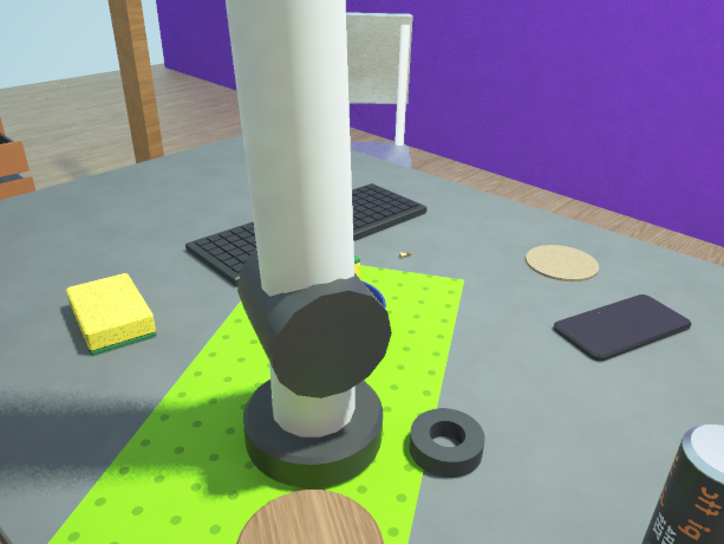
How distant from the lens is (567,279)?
2.668ft

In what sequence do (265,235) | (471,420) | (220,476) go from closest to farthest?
1. (265,235)
2. (220,476)
3. (471,420)

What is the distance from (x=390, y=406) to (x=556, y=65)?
96.23 inches

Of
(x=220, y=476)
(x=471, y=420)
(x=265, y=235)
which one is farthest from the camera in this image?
(x=471, y=420)

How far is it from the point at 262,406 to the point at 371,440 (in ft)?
0.336

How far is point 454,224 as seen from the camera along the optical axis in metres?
0.963

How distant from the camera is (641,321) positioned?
721mm

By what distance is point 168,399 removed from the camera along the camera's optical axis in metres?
0.599

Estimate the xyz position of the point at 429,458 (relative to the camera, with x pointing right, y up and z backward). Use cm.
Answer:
(5.7, -15.7, -51.7)

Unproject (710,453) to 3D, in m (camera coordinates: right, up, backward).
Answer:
(0.212, -0.110, -0.371)

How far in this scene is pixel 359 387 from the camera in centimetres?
56.7

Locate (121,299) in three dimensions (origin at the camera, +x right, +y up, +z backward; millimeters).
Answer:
(-274, -32, -699)

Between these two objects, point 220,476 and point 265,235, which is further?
point 220,476

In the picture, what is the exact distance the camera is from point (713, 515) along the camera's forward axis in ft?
1.209

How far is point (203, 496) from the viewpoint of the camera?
499mm

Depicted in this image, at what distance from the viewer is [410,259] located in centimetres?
85.9

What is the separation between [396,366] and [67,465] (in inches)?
12.65

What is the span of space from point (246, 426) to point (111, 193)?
666 mm

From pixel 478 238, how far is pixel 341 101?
567mm

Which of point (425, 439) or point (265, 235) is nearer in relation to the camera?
point (265, 235)

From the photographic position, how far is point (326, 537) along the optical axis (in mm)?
327

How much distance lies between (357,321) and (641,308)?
0.456m
